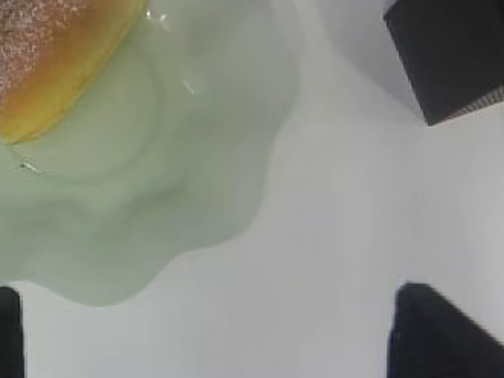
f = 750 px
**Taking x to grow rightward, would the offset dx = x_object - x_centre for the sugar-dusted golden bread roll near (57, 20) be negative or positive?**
negative

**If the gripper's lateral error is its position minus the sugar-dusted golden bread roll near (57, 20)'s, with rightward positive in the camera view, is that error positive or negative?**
positive

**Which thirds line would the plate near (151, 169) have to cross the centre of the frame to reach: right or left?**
right

